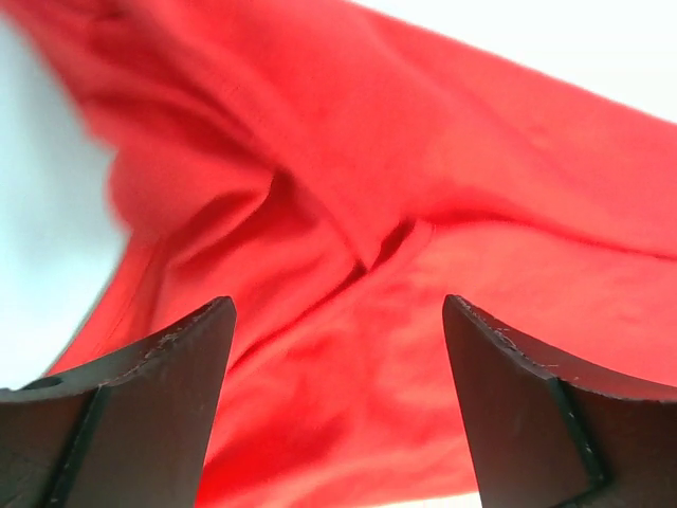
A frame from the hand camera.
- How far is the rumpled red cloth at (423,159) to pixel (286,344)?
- Approx. 10.0 cm
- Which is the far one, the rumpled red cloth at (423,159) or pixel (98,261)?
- The rumpled red cloth at (423,159)
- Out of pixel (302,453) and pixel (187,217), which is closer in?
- Pixel (187,217)
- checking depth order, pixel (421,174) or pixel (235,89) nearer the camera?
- Pixel (235,89)
